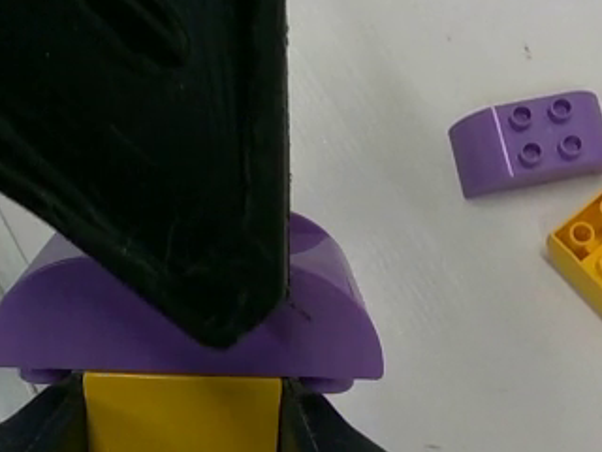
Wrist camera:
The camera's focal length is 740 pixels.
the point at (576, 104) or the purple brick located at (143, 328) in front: The purple brick located at (143, 328)
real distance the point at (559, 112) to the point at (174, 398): 0.25 meters
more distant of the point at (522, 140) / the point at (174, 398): The point at (522, 140)
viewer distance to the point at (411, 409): 0.30 meters
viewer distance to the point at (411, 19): 0.35 meters
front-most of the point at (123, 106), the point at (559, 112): The point at (123, 106)
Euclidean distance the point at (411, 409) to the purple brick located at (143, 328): 0.21 meters
